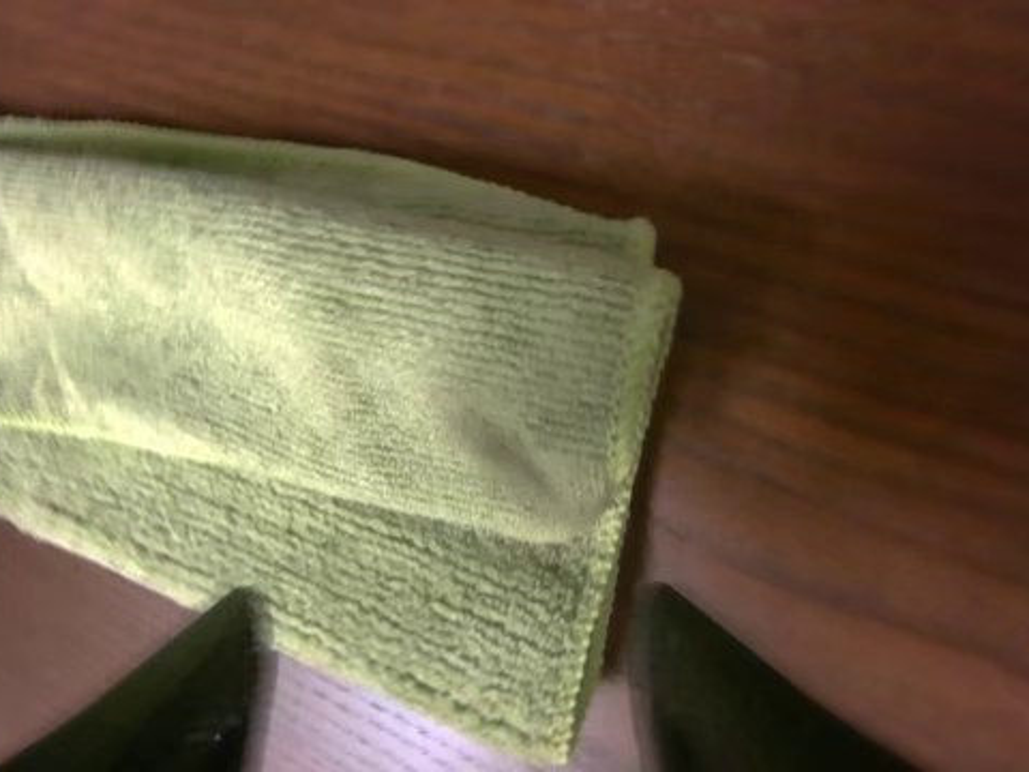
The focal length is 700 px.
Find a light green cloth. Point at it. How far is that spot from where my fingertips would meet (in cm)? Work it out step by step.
Where the fingertips would meet: pixel (440, 637), depth ≈ 9.5 cm
Light green cloth: pixel (269, 361), depth ≈ 13.8 cm
Forward = object depth − fingertip depth = 13.8 − 9.5 = 4.3 cm
Right of the fingertips ≈ -3.4 cm
Down from the fingertips ≈ -3.9 cm
Straight-line distance = √(forward² + right² + down²) = √(4.3² + (-3.4)² + (-3.9)²) = 6.7 cm
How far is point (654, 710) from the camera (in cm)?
8.7
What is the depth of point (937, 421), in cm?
11.8
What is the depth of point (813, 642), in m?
0.128
